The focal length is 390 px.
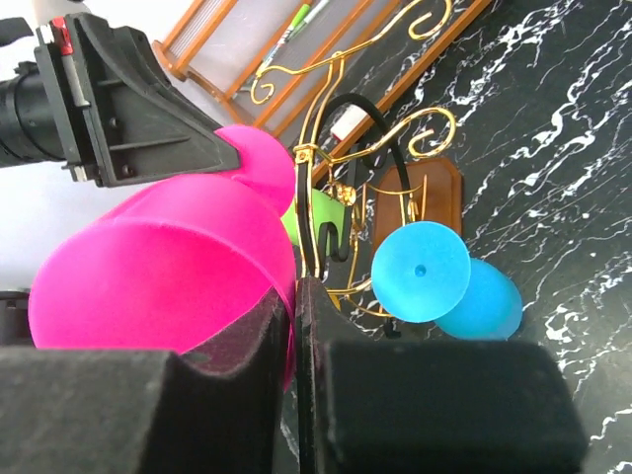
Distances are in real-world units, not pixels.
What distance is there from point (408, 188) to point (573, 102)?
23.9 centimetres

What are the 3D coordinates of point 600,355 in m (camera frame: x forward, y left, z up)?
(0.419, -0.310, -0.125)

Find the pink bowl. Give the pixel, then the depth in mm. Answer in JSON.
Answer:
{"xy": [159, 277], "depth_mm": 160}

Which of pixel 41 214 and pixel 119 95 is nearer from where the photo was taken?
pixel 119 95

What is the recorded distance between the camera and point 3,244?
2.260 feet

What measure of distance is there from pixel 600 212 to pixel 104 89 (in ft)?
1.705

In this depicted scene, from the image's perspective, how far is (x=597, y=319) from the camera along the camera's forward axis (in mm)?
430

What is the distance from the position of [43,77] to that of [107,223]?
17.2 centimetres

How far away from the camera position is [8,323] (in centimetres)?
43.5

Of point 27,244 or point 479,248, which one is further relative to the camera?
point 27,244

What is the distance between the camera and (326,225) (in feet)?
1.243

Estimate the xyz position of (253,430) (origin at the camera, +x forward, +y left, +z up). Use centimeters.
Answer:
(6.7, 1.1, -3.3)

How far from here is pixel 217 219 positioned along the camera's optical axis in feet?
0.376

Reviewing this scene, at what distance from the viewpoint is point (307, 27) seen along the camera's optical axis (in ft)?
2.101

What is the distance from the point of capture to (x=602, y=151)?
18.57 inches

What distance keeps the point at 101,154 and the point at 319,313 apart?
0.674 feet

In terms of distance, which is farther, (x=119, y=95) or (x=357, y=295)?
(x=357, y=295)

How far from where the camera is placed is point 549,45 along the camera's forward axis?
546 mm
